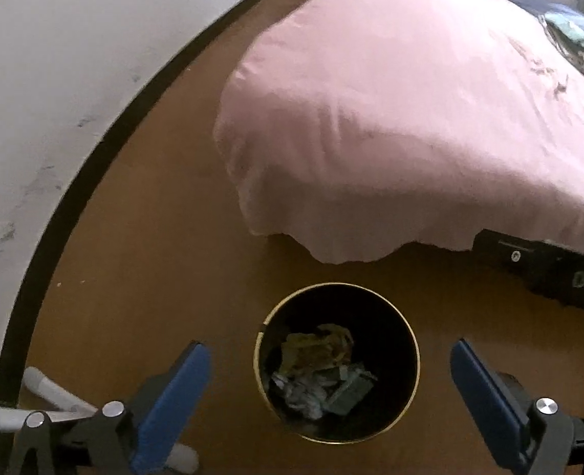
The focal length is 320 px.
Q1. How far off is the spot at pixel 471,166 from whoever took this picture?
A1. Around 376 millimeters.

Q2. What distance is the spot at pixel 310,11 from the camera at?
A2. Around 580 millimeters.

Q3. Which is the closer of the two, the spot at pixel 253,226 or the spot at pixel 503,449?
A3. The spot at pixel 503,449.

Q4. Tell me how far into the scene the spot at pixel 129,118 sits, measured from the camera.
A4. Around 914 millimeters.

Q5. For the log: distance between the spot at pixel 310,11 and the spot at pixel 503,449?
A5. Around 775 millimeters.

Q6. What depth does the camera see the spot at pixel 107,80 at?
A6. Around 744 millimeters.

